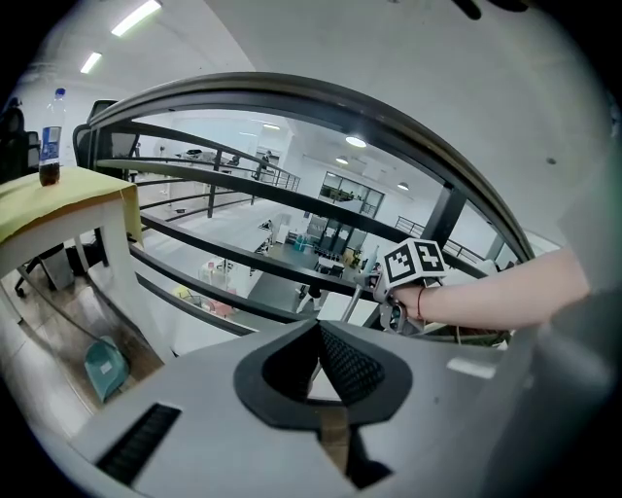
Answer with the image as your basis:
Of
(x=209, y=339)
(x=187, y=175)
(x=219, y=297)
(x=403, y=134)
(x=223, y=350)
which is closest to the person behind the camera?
(x=223, y=350)

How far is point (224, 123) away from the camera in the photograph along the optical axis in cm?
324.8

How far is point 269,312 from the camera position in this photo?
0.435m

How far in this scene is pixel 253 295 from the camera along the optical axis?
13.627 feet

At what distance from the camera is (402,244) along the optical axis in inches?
8.48

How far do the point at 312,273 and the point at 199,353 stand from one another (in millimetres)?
322

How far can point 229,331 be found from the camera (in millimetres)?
500

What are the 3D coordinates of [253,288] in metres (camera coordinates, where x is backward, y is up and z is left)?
(-4.327, -1.271, 1.873)

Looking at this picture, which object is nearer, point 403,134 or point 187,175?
point 403,134

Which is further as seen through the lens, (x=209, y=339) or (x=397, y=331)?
(x=209, y=339)

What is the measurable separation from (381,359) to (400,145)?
332mm

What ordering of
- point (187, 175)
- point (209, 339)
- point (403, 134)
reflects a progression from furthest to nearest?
point (209, 339) > point (187, 175) > point (403, 134)

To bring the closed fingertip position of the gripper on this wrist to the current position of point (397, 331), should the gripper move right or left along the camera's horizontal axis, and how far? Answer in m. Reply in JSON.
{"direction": "right", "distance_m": 0.149}

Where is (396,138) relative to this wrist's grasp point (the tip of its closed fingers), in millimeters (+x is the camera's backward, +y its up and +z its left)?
(-109, 261, -150)

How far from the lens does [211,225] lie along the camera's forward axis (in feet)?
5.110

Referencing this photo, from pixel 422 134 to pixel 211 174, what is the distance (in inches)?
17.50

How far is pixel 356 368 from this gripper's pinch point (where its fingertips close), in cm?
4.9

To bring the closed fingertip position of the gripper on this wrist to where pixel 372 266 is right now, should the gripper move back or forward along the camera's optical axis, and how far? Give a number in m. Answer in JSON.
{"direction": "forward", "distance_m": 0.249}

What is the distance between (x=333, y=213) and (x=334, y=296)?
89.39 inches

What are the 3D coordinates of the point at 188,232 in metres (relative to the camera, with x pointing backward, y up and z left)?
(-0.336, 0.042, 0.348)

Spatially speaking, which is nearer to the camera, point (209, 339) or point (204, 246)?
point (204, 246)

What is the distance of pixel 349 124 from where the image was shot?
0.715 feet

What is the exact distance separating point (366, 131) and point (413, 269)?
0.256 m

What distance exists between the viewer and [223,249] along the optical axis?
1.119ft

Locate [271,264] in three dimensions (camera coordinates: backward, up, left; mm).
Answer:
(-353, -40, 102)

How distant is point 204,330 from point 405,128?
2.990ft

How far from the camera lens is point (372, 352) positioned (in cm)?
6.1
